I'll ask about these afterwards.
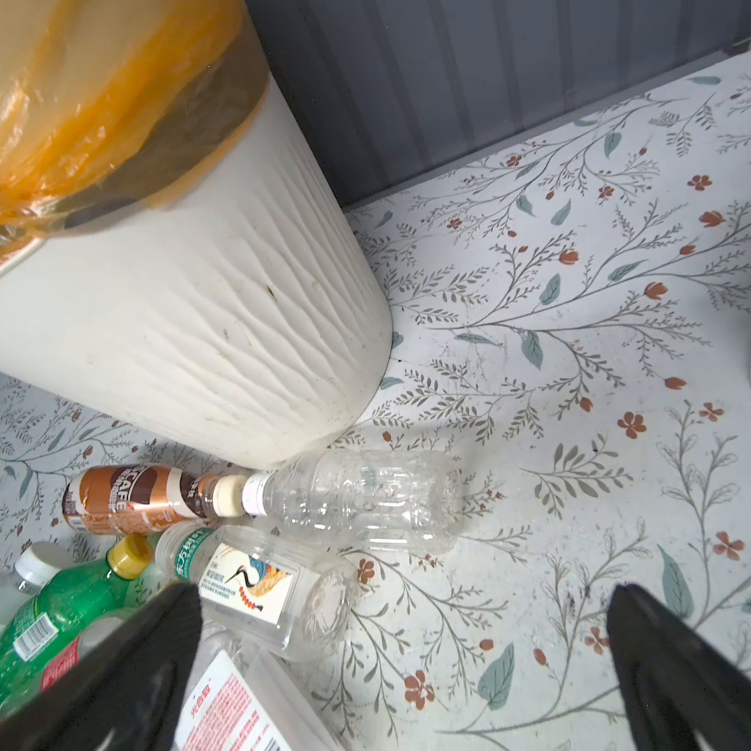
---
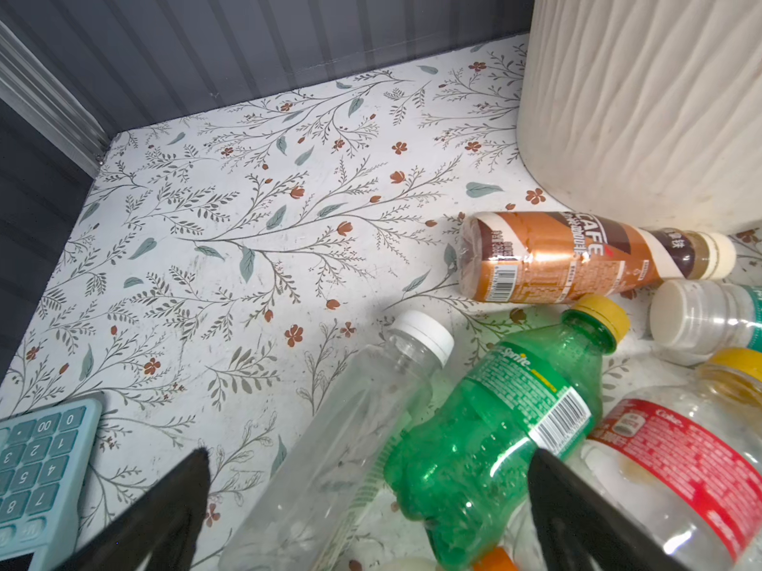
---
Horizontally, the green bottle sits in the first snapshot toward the left.
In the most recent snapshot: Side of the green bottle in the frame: right.
